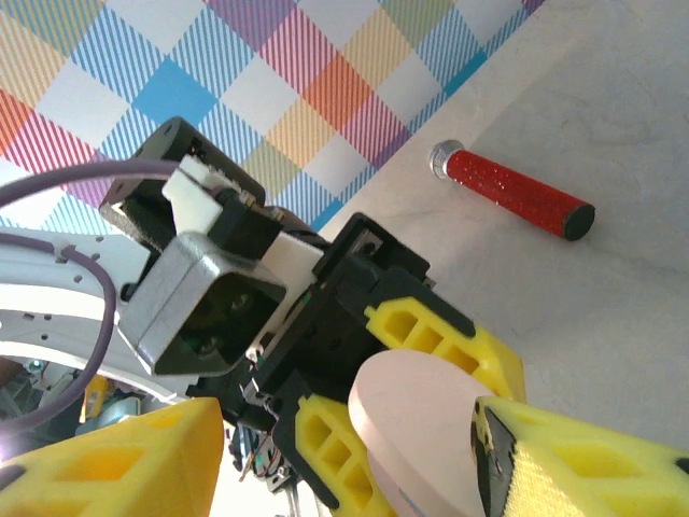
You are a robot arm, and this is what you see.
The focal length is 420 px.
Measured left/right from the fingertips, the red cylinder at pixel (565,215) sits 20.2 centimetres to the right.
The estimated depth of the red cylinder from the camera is 38.1 centimetres.
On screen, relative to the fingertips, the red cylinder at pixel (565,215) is higher.
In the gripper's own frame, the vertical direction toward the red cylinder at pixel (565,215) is down.
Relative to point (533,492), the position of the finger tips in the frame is higher.
